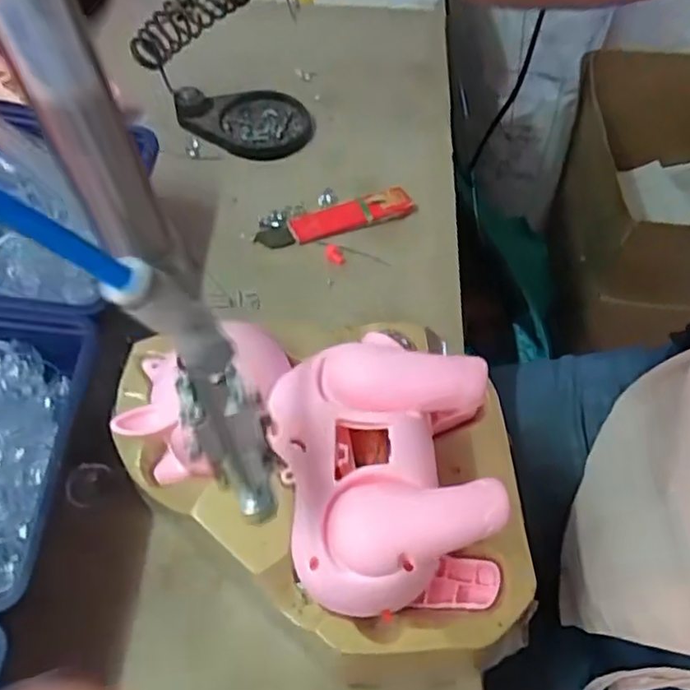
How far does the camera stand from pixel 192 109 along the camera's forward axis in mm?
504

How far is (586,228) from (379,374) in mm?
695

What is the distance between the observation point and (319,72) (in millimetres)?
543

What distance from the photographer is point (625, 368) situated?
1.480 ft

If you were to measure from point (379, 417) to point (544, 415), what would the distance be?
0.214 meters

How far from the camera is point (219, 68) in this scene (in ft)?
1.771

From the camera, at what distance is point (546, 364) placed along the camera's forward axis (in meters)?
0.477

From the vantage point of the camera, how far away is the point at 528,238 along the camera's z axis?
968 millimetres

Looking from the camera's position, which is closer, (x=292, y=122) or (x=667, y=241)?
(x=292, y=122)

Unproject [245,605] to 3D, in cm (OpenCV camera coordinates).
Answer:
(-4.6, 12.5, 30.3)

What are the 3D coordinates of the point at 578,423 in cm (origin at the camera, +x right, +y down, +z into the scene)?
(16.1, 5.5, 42.8)

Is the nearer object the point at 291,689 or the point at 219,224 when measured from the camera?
the point at 291,689

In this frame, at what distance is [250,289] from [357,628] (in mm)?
230

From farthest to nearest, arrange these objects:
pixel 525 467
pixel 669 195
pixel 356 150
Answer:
pixel 669 195 > pixel 356 150 > pixel 525 467

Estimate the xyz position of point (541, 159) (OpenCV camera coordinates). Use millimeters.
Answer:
(299, -270, 986)

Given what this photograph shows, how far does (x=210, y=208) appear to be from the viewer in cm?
46.2

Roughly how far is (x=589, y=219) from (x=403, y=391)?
2.231ft

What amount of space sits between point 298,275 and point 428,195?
0.117 metres

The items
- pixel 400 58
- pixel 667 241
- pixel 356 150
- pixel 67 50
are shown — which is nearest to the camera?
pixel 67 50

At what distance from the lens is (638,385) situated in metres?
0.389

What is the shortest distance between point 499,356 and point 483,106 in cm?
33.9

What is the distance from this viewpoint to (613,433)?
38.5 cm

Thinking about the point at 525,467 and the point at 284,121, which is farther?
the point at 284,121
